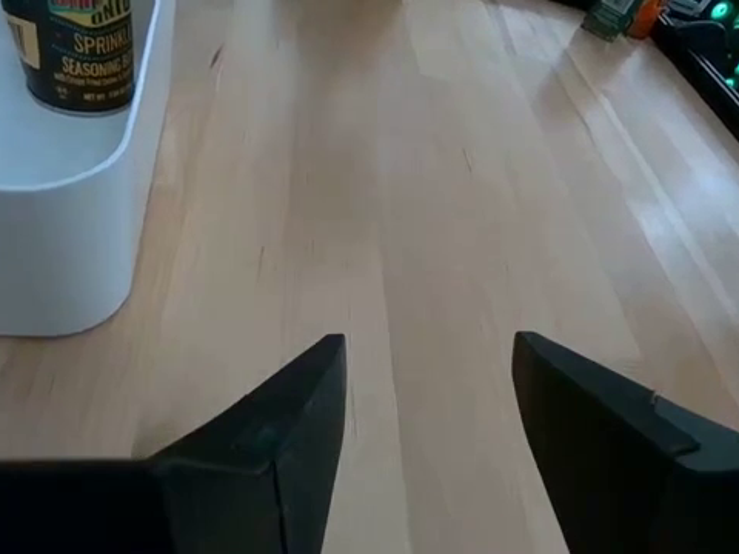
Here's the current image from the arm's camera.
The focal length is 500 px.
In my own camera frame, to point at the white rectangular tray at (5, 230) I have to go up.
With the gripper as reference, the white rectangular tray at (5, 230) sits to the left.
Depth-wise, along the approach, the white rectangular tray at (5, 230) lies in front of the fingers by 35 mm.
